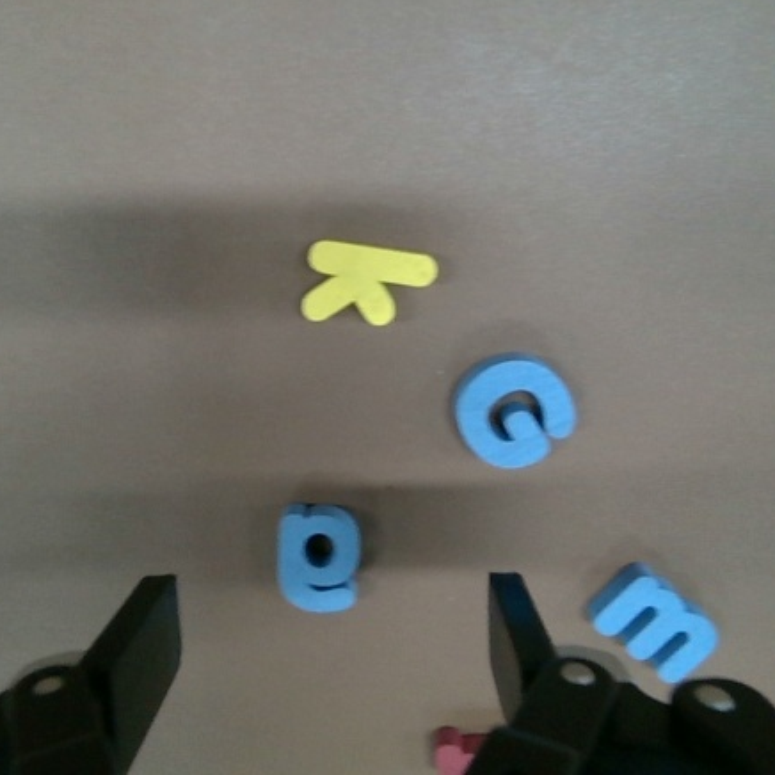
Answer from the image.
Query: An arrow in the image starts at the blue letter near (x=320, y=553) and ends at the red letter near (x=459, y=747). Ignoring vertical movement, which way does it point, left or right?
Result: right
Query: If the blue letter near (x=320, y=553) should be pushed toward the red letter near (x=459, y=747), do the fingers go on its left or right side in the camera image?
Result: left
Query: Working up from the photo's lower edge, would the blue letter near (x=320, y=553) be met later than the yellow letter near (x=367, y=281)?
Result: no
